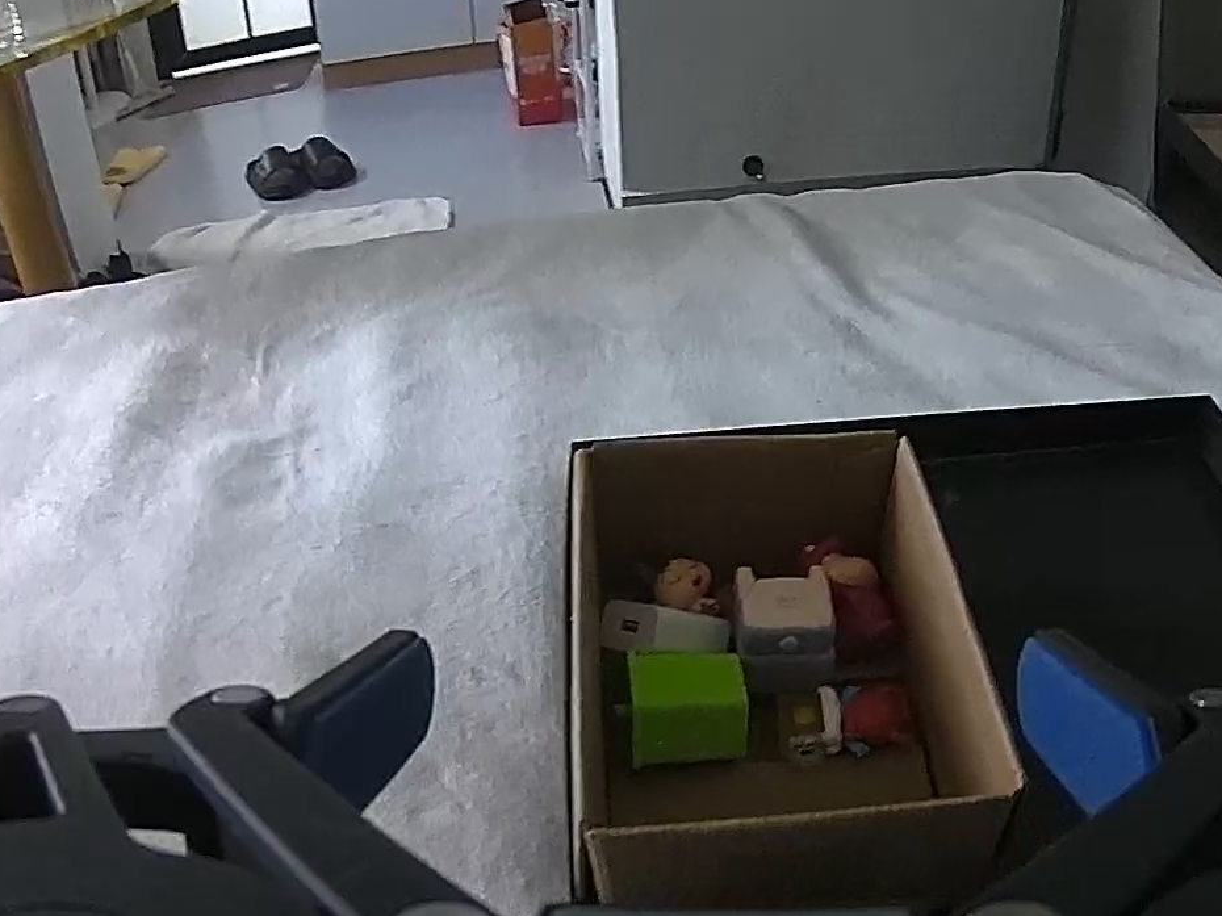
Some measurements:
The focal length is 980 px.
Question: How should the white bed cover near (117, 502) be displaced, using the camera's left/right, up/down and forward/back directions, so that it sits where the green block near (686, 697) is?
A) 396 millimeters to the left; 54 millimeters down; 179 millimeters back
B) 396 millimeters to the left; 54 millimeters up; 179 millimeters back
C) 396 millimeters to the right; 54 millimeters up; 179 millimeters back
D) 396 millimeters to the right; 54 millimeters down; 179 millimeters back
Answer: D

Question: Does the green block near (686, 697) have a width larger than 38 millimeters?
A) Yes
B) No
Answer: A

